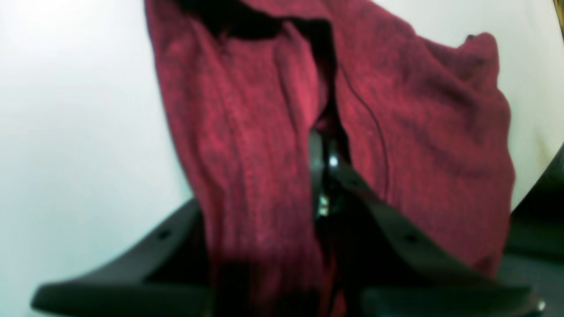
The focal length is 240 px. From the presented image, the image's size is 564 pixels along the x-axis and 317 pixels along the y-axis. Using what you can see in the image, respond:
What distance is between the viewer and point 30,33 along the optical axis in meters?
0.070

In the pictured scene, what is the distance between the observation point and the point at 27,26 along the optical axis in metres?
0.069

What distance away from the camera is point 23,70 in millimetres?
69
